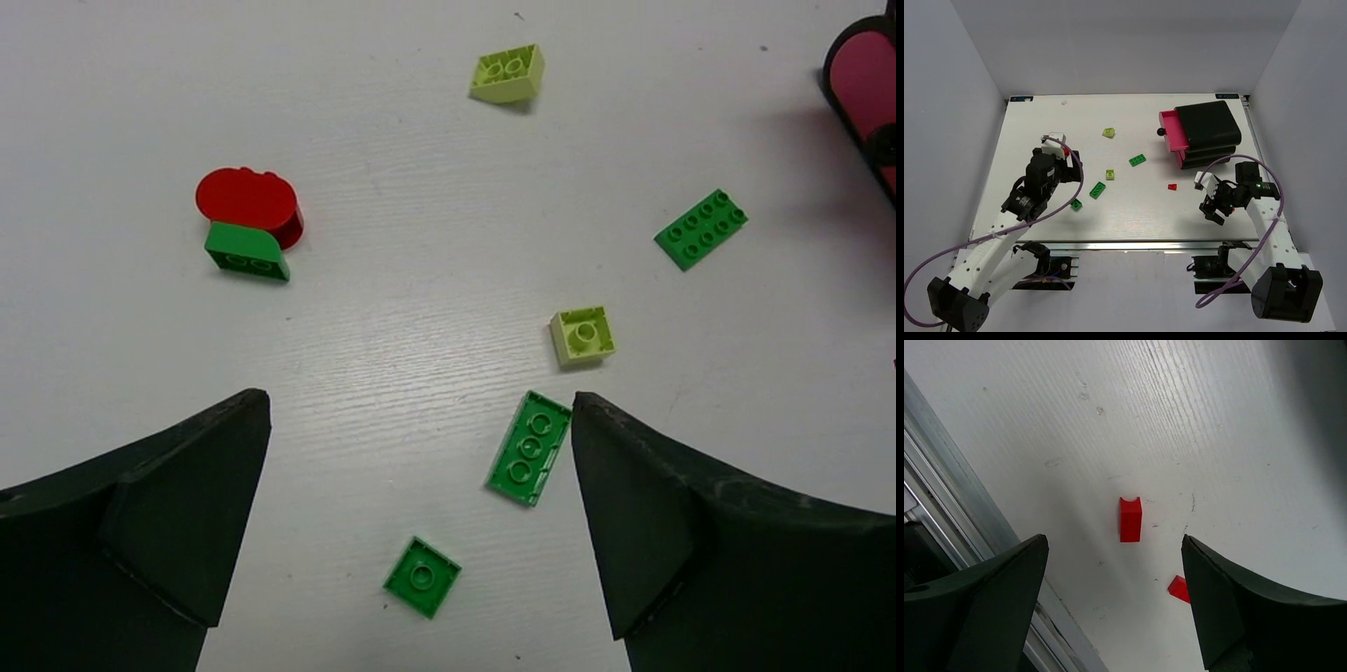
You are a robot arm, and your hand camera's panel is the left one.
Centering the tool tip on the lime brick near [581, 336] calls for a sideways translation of 9.8 centimeters right.
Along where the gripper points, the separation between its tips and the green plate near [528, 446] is 8.4 centimeters.
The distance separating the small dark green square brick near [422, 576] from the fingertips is 19.6 centimeters.
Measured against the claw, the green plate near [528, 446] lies right.
